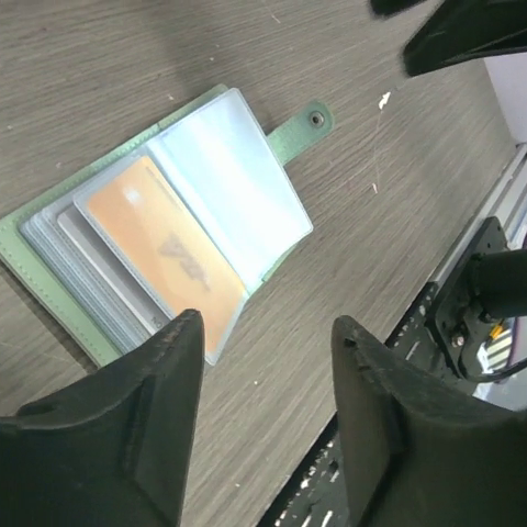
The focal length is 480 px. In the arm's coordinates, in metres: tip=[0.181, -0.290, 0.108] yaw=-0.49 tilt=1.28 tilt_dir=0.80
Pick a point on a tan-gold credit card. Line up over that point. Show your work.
Tan-gold credit card: pixel (135, 208)
Going straight down, the gripper lands at: (126, 350)
Gap right in the picture ≈ -0.012 m
Gap up in the picture ≈ 0.061 m
Picture right, in the arm's axes = (cos(yaw), sin(yaw)) = (cos(-0.49), sin(-0.49)) = (0.882, -0.471)
Picture up, in the arm's axes = (-sin(yaw), cos(yaw)) = (0.471, 0.882)
Move = gap right × picture right + gap up × picture up = -0.012 × (0.882, -0.471) + 0.061 × (0.471, 0.882) = (0.018, 0.059) m
Goal = tip + move = (0.181, -0.290) + (0.018, 0.059) = (0.199, -0.231) m
Distance to move = √(0.018² + 0.059²) = 0.062 m
Lined up before the move (within 0.02 m)? 0.062 ≥ 0.02, so no
